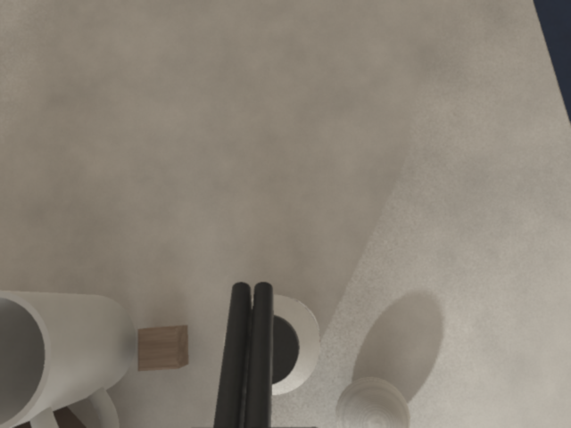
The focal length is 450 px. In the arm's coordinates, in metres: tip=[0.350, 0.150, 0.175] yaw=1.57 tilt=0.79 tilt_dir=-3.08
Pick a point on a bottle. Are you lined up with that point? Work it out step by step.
Bottle: pixel (290, 344)
Where the gripper would land, going straight down: (277, 302)
Error right in the image ~ 0.007 m
Error up in the image ~ -0.018 m
Image right, in the arm's axes = (cos(yaw), sin(yaw)) = (cos(1.57), sin(1.57)) = (0.001, 1.000)
Image up, in the arm's axes = (-sin(yaw), cos(yaw)) = (-1.000, 0.001)
Move = error right * image right + error up * image up = 0.007 * (0.001, 1.000) + (-0.018) * (-1.000, 0.001) = (0.018, 0.007) m
Target = tip + move = (0.350, 0.150) + (0.018, 0.007) = (0.368, 0.157) m
Length of the move = sqrt(0.018**2 + 0.007**2) = 0.019 m
Lined up (within 0.02 m)? 0.019 < 0.02, so yes
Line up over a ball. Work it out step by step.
Ball: pixel (372, 406)
Where the gripper would land, going straight down: (277, 302)
Error right in the image ~ 0.048 m
Error up in the image ~ -0.056 m
Image right, in the arm's axes = (cos(yaw), sin(yaw)) = (cos(1.57), sin(1.57)) = (0.001, 1.000)
Image up, in the arm's axes = (-sin(yaw), cos(yaw)) = (-1.000, 0.001)
Move = error right * image right + error up * image up = 0.048 * (0.001, 1.000) + (-0.056) * (-1.000, 0.001) = (0.056, 0.048) m
Target = tip + move = (0.350, 0.150) + (0.056, 0.048) = (0.406, 0.198) m
Length of the move = sqrt(0.056**2 + 0.048**2) = 0.074 m
Lined up already (within 0.02 m)? 0.074 >= 0.02, so no
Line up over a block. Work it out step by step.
Block: pixel (162, 348)
Where the gripper would land, going straight down: (277, 302)
Error right in the image ~ -0.076 m
Error up in the image ~ -0.026 m
Image right, in the arm's axes = (cos(yaw), sin(yaw)) = (cos(1.57), sin(1.57)) = (0.001, 1.000)
Image up, in the arm's axes = (-sin(yaw), cos(yaw)) = (-1.000, 0.001)
Move = error right * image right + error up * image up = -0.076 * (0.001, 1.000) + (-0.026) * (-1.000, 0.001) = (0.026, -0.076) m
Target = tip + move = (0.350, 0.150) + (0.026, -0.076) = (0.376, 0.074) m
Length of the move = sqrt(0.026**2 + (-0.076)**2) = 0.080 m
Lined up already (within 0.02 m)? 0.080 >= 0.02, so no
